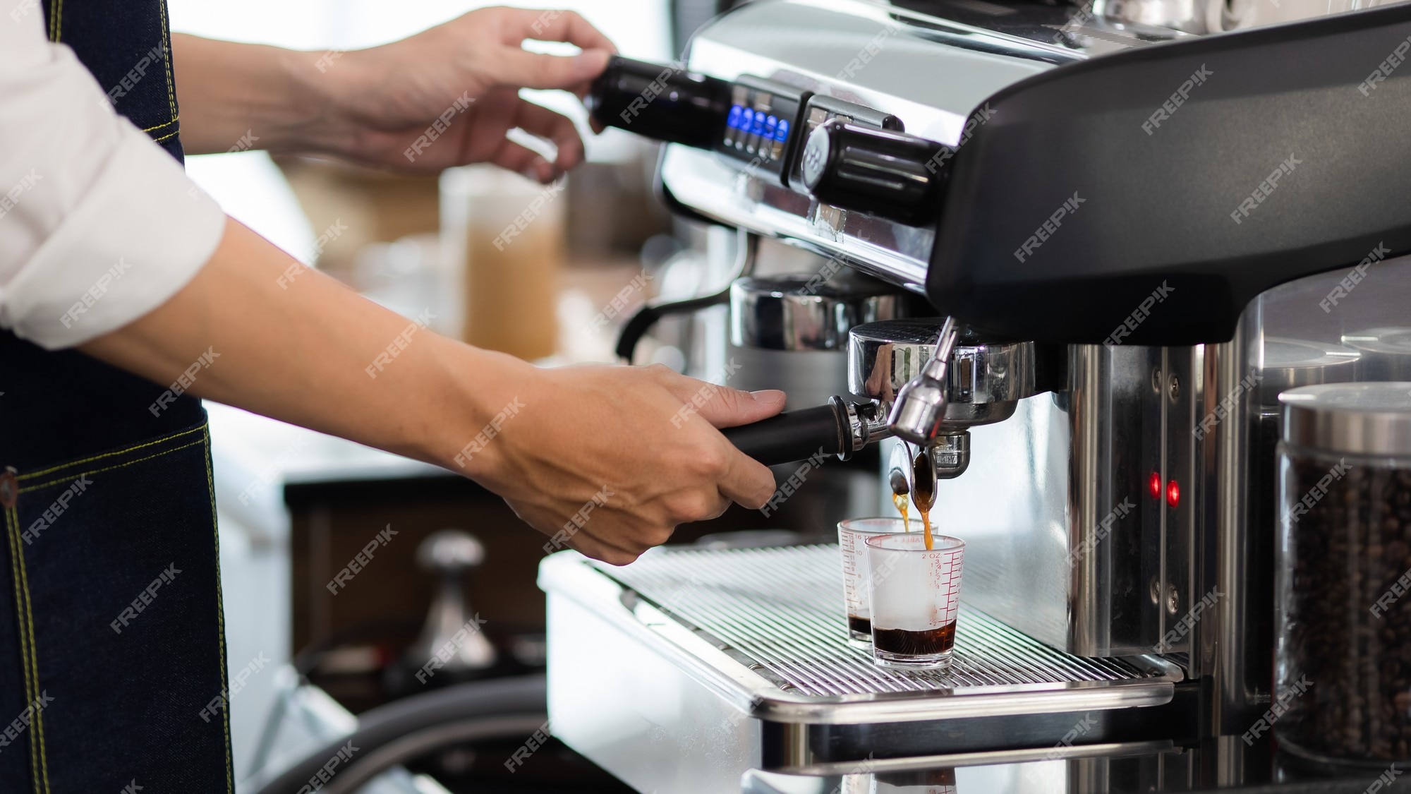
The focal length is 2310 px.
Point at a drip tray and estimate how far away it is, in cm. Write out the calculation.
Location: (811, 651)
Endpoints: (540, 578), (1161, 702)
Apparent size = √((1161 - 540)² + (702 - 578)²) = 633 px
True size ≈ 30.9 cm
Distance = focal length · true size / apparent size = 2310 · 30.9 / 633 = 112.8 cm
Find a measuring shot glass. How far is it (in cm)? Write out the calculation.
Location: (913, 599)
Endpoints: (911, 667), (914, 533)
Apparent size = √((914 - 911)² + (667 - 533)²) = 134 px
True size ≈ 6.3 cm
Distance = focal length · true size / apparent size = 2310 · 6.3 / 134 = 108.6 cm
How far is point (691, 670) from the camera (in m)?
1.117
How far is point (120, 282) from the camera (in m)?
0.980
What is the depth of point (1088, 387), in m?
1.078
